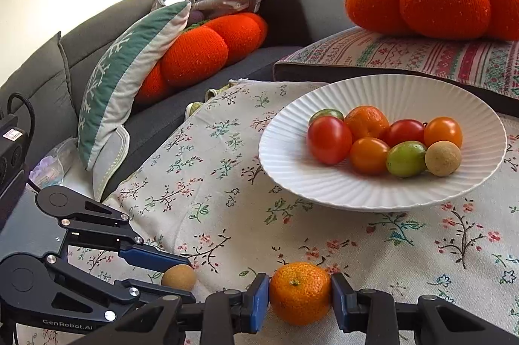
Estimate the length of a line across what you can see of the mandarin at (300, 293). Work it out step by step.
Actual size: about 3.4 cm
Edge pixels: (300, 262), (300, 326)
Size in pixels = 326 - 262 = 64 px
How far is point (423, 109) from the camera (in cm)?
25.1
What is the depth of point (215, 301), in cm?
9.5
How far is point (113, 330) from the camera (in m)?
0.06
